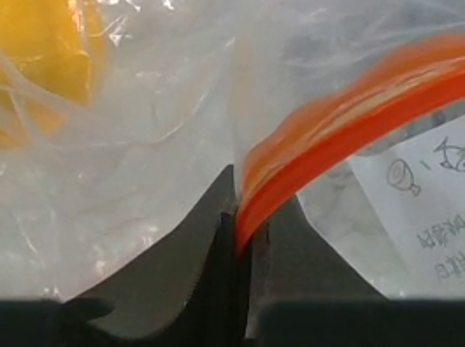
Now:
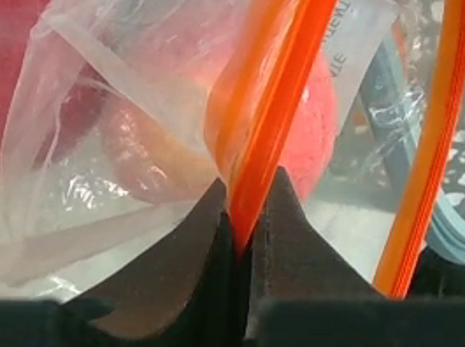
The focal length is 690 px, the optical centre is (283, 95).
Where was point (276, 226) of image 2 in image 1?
on the gripper
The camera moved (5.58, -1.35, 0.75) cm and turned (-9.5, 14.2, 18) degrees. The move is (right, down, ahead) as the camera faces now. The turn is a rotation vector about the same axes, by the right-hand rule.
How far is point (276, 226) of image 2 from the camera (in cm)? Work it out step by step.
Same point in image 1: it moves with the camera, so can't triangulate
Estimated depth ≈ 10.4 cm
